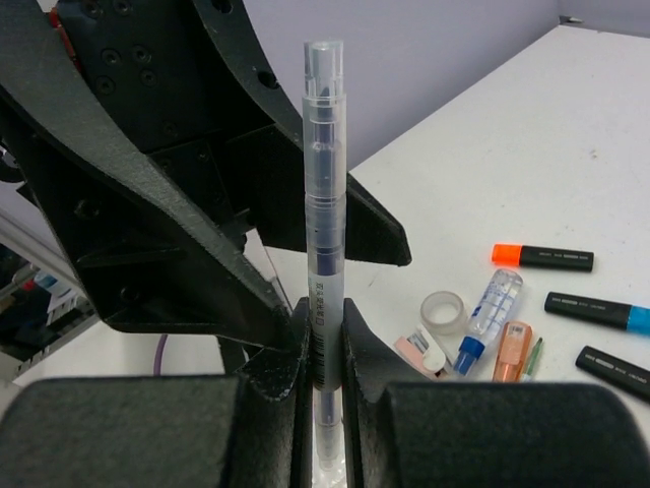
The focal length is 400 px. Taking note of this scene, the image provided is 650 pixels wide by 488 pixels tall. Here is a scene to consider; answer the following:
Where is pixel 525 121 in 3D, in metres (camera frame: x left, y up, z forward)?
(-0.303, 0.203, 0.624)

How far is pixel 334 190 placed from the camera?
0.302 feet

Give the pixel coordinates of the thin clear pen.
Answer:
(322,193)

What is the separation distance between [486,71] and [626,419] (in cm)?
90.3

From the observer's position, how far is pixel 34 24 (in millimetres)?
104

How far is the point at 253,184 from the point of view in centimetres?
15.6

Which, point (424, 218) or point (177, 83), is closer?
point (177, 83)

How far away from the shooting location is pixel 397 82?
2.443 ft

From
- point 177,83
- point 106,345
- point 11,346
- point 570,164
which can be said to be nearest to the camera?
point 177,83

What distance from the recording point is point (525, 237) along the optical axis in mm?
493

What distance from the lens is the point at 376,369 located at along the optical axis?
0.084m

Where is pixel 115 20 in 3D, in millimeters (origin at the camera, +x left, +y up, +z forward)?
(71, 75, 128)

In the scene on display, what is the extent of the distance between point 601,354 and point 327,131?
0.395 m

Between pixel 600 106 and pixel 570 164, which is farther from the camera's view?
pixel 600 106

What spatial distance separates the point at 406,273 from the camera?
1.768ft

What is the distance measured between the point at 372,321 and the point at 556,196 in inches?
11.28

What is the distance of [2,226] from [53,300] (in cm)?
53.8

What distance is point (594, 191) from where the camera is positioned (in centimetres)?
49.1
